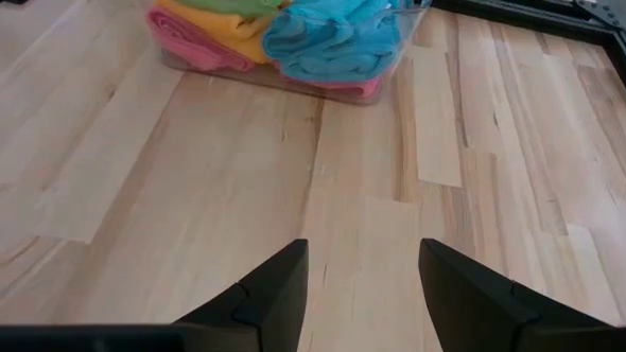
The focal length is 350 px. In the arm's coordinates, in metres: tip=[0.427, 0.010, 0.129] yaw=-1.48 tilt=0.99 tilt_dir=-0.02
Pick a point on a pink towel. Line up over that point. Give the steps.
Pink towel: at (196, 48)
Going straight down, the gripper lands at: (317, 345)
Error right in the picture ≈ -0.124 m
Error up in the picture ≈ 0.240 m
Picture right, in the arm's axes = (cos(yaw), sin(yaw)) = (cos(-1.48), sin(-1.48)) = (0.091, -0.996)
Picture up, in the arm's axes = (-sin(yaw), cos(yaw)) = (0.996, 0.091)
Move = error right · picture right + error up · picture up = -0.124 · (0.091, -0.996) + 0.240 · (0.996, 0.091) = (0.228, 0.145) m
Goal = tip + move = (0.427, 0.010) + (0.228, 0.145) = (0.655, 0.155) m
Length of the move = √(0.228² + 0.145²) = 0.270 m
Lined up before moving (within 0.02 m)? 0.270 ≥ 0.02, so no
